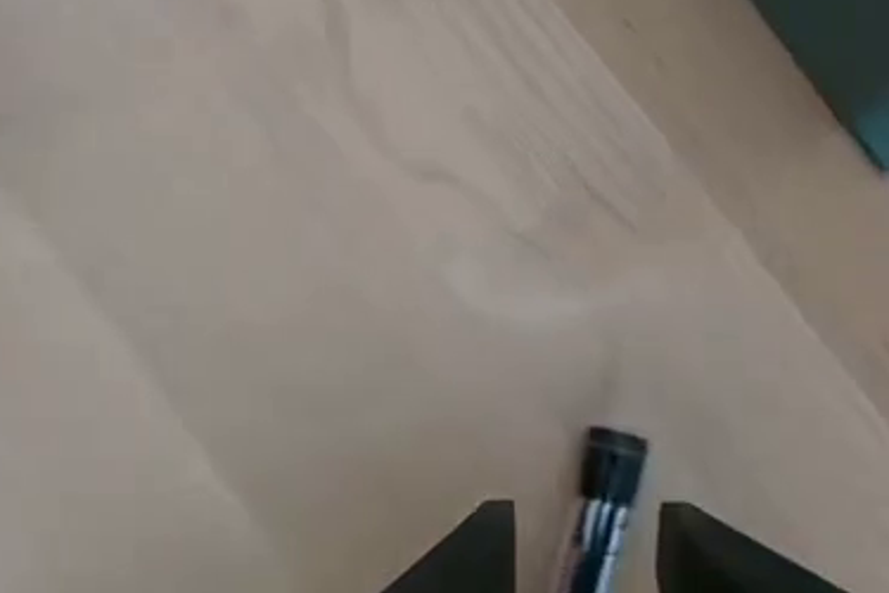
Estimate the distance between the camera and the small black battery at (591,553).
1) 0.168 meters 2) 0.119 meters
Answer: 2) 0.119 meters
